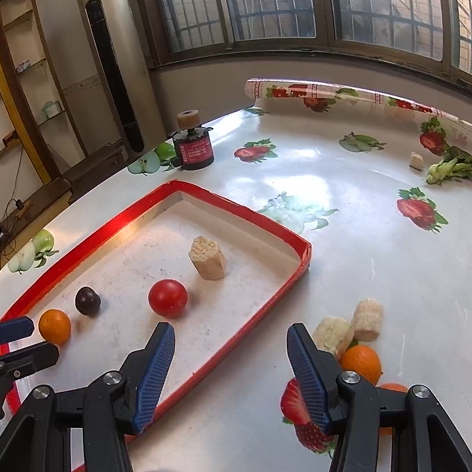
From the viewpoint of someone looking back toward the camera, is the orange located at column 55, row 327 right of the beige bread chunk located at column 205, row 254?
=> yes
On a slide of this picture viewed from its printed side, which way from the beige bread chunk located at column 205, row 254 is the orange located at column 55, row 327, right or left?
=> left
